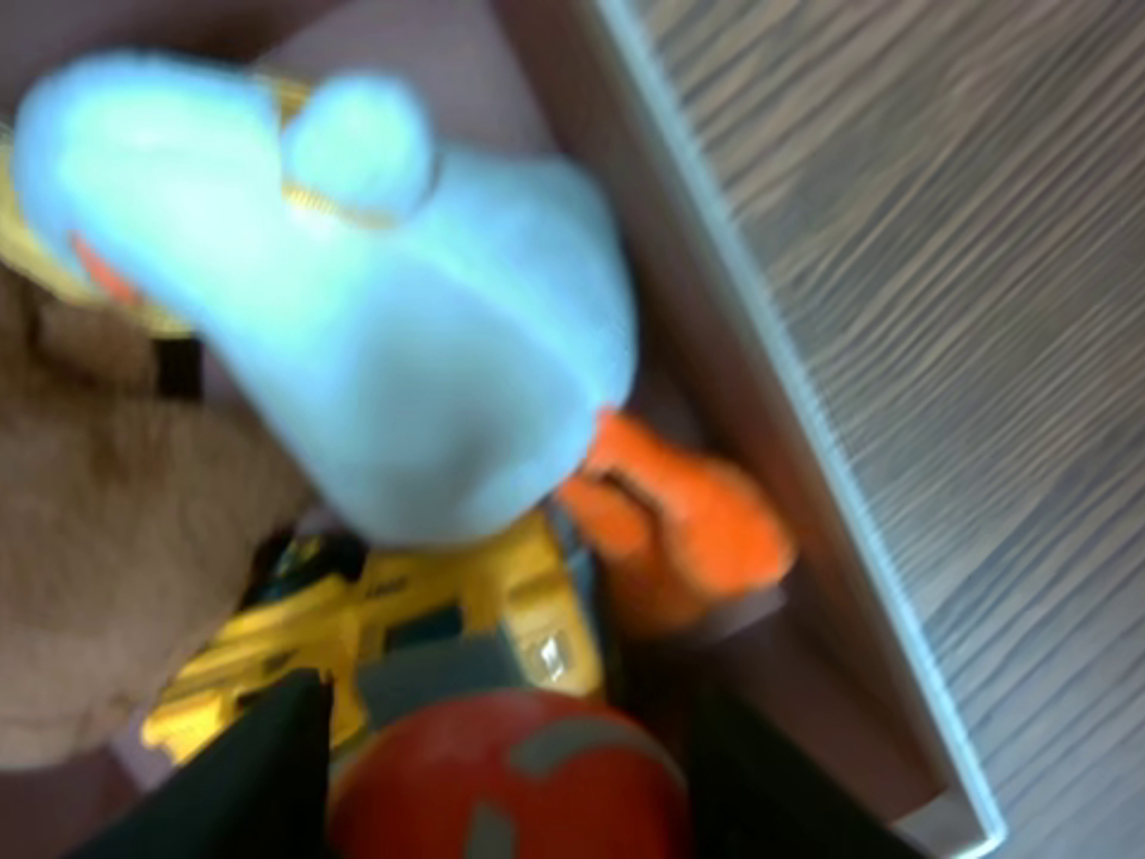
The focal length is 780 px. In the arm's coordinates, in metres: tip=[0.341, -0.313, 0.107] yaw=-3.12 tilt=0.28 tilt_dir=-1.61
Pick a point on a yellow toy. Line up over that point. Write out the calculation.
Yellow toy: pixel (454, 621)
Going straight down, the gripper lands at: (509, 706)
Gap right in the picture ≈ -0.011 m
Gap up in the picture ≈ -0.014 m (measured in the arm's xy plane; from this camera angle, the point appears above the landing spot)
Picture right, in the arm's axes = (cos(yaw), sin(yaw)) = (cos(-3.12), sin(-3.12)) = (-1.000, -0.022)
Picture up, in the arm's axes = (-sin(yaw), cos(yaw)) = (0.022, -1.000)
Move = gap right × picture right + gap up × picture up = -0.011 × (-1.000, -0.022) + (-0.014) × (0.022, -1.000) = (0.011, 0.014) m
New position = tip + move = (0.341, -0.313) + (0.011, 0.014) = (0.352, -0.299) m
Distance to move = √(0.011² + 0.014²) = 0.018 m
Lined up before moving (within 0.02 m)? 0.018 < 0.02, so yes
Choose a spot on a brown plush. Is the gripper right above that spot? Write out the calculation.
Brown plush: pixel (10, 514)
Going straight down, the gripper lands at: (509, 706)
Gap right in the picture ≈ -0.083 m
Gap up in the picture ≈ 0.014 m
Picture right, in the arm's axes = (cos(yaw), sin(yaw)) = (cos(-3.12), sin(-3.12)) = (-1.000, -0.022)
Picture up, in the arm's axes = (-sin(yaw), cos(yaw)) = (0.022, -1.000)
Move = gap right × picture right + gap up × picture up = -0.083 × (-1.000, -0.022) + 0.014 × (0.022, -1.000) = (0.083, -0.012) m
New position = tip + move = (0.341, -0.313) + (0.083, -0.012) = (0.424, -0.325) m
Distance to move = √(0.083² + (-0.012)²) = 0.084 m
Lined up (within 0.02 m)? 0.084 ≥ 0.02, so no
